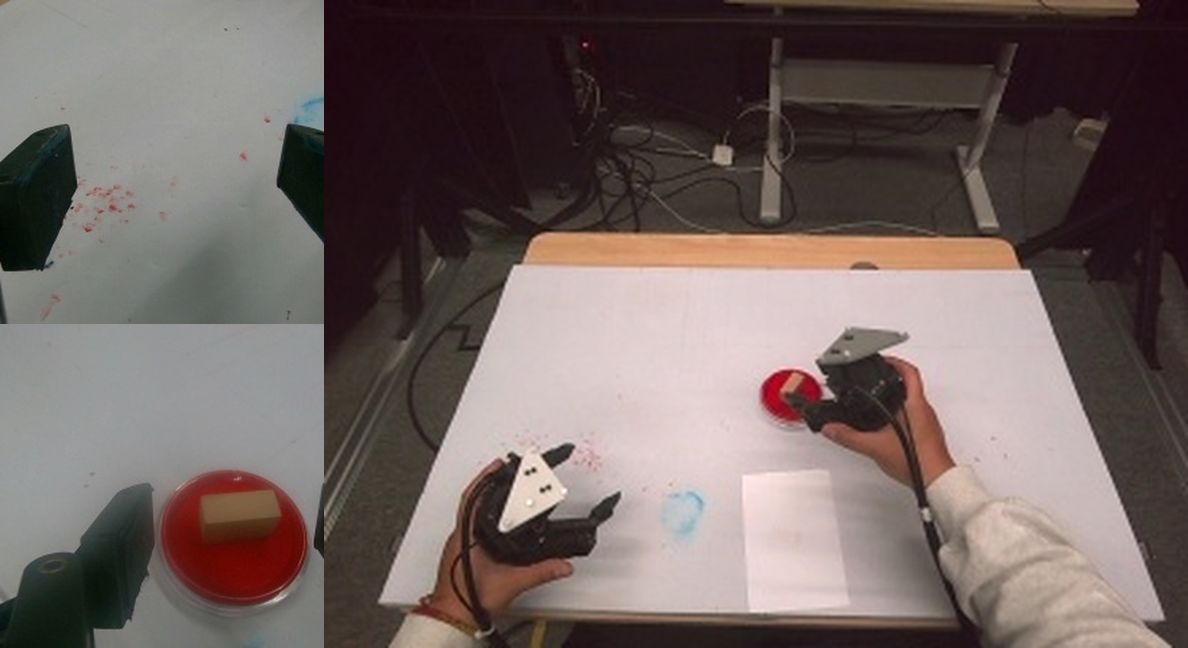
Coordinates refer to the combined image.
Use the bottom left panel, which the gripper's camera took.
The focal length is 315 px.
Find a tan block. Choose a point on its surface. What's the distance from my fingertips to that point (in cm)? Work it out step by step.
Where the fingertips would meet: at (235, 521), depth ~ 11.2 cm
Tan block: at (239, 514), depth ~ 14.0 cm
Ahead = object depth - fingertip depth = 14.0 - 11.2 = 2.8 cm
Right of the fingertips ~ 0.4 cm
Down from the fingertips ~ -0.1 cm
Distance = sqrt(ahead**2 + right**2 + down**2) = sqrt(2.8**2 + 0.4**2 + (-0.1)**2) = 2.8 cm
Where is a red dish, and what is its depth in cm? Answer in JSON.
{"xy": [233, 569], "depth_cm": 15.1}
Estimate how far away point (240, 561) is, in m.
0.154
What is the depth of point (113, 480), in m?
0.188
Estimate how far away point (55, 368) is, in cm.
23.8
